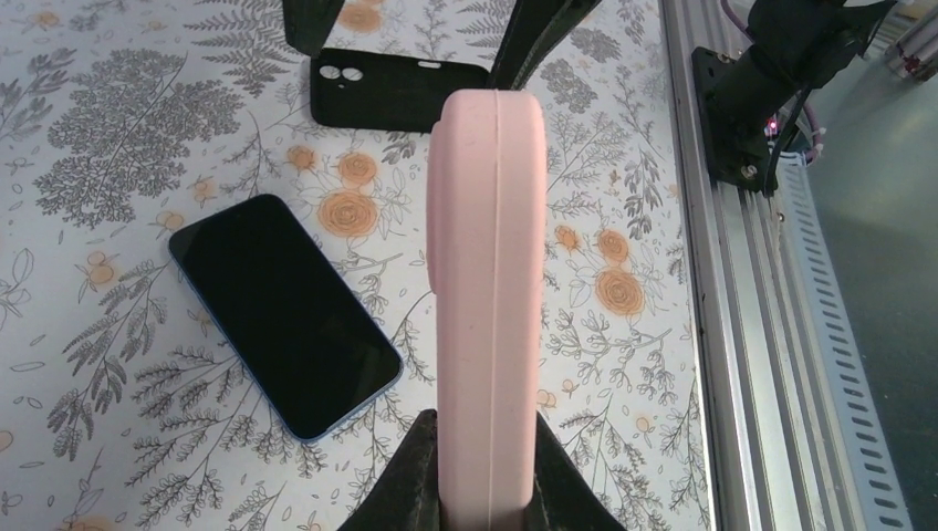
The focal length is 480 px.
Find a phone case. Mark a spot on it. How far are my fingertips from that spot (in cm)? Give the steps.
Where the fingertips would meet: at (480, 437), depth ≈ 9.5 cm
Phone case: at (487, 179), depth ≈ 5.4 cm
Forward = object depth - fingertip depth = 5.4 - 9.5 = -4.1 cm
Right of the fingertips ≈ 0.0 cm
Down from the fingertips ≈ -4.4 cm
Straight-line distance = √(forward² + right² + down²) = √((-4.1)² + 0.0² + (-4.4)²) = 6.0 cm
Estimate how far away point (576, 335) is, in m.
0.328
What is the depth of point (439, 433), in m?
0.064
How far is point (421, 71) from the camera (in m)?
0.409
